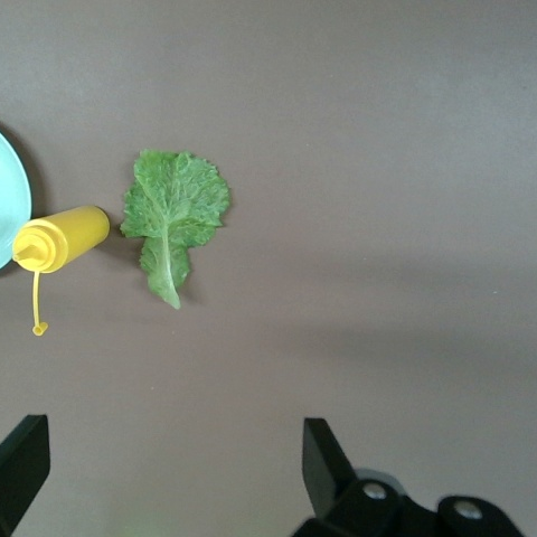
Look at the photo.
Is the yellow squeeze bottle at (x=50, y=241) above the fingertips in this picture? Yes.
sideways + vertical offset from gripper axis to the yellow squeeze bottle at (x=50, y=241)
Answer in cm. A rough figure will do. The in-plane displacement from the gripper axis to the yellow squeeze bottle at (x=50, y=241) amounts to 12 cm to the left and 6 cm up.
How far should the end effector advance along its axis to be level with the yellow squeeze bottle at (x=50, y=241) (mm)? The along-axis distance from the fingertips to the yellow squeeze bottle at (x=50, y=241) works out to 207 mm.
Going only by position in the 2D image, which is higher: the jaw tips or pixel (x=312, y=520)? In the 2D image, the jaw tips appear higher than pixel (x=312, y=520).
